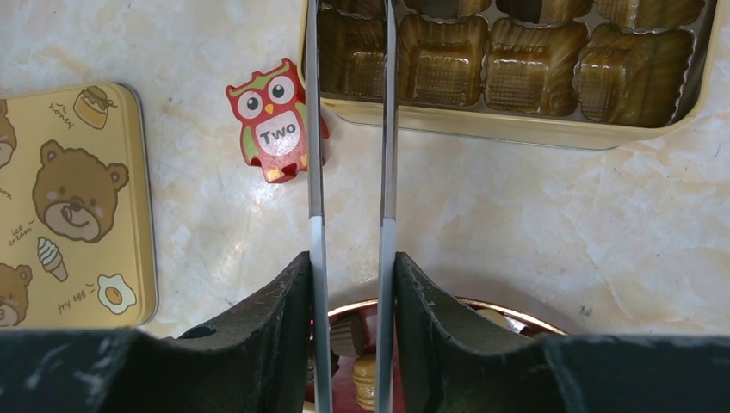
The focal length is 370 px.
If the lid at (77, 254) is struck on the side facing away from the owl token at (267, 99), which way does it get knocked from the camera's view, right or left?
right

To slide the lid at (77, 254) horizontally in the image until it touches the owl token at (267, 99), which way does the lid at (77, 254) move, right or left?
right

